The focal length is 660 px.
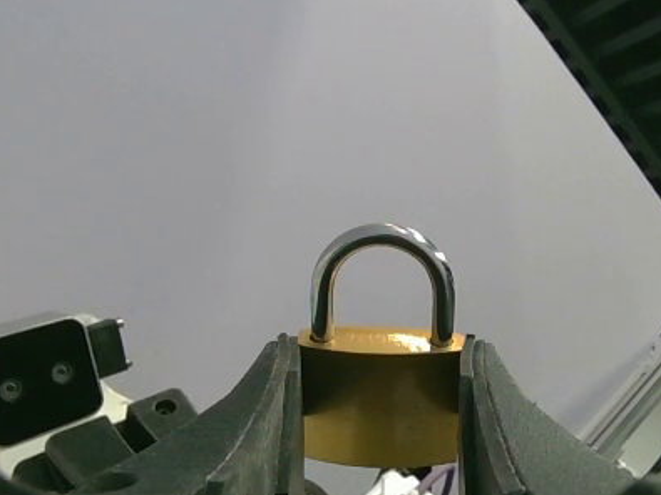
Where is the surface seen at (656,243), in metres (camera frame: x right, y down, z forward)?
(0.479, -0.007, 0.913)

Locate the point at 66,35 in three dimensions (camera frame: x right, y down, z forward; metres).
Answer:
(-0.294, -0.237, 0.787)

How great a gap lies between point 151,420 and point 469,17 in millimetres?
764

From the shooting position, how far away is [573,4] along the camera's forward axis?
3112mm

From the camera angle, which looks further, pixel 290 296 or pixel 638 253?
pixel 638 253

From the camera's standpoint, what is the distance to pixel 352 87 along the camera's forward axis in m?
0.837

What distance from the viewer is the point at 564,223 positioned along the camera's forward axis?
88.6 cm

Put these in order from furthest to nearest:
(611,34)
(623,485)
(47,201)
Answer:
(611,34) → (47,201) → (623,485)

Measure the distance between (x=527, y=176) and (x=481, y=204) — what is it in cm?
8.0

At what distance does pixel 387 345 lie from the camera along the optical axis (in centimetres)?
13.7

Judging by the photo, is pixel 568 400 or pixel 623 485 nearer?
pixel 623 485

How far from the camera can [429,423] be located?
13.6cm

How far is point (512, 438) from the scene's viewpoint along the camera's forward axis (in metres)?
0.086

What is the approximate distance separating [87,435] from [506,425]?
182 millimetres

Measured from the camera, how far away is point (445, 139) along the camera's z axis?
33.74 inches

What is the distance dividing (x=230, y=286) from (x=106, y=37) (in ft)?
1.040

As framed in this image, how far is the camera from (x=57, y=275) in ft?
2.571

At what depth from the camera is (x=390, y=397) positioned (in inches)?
5.28

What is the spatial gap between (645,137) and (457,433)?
3.673 m

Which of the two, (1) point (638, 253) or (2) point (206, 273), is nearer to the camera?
(2) point (206, 273)

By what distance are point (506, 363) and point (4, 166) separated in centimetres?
65.3

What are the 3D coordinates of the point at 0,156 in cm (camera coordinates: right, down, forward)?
(-36.1, -10.0, 77.7)

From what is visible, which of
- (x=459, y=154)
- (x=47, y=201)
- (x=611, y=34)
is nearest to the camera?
(x=47, y=201)
